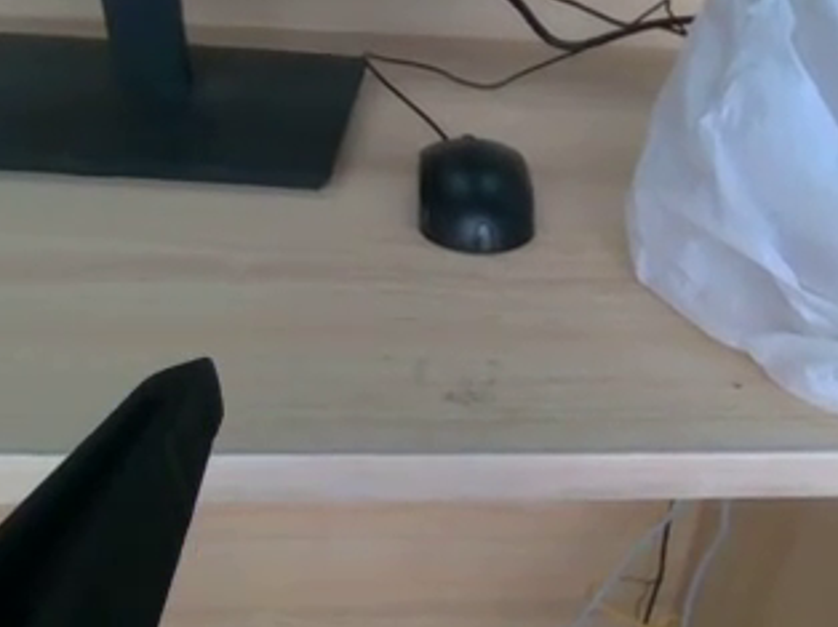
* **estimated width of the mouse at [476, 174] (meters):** 0.049
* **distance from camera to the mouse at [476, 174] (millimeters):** 379
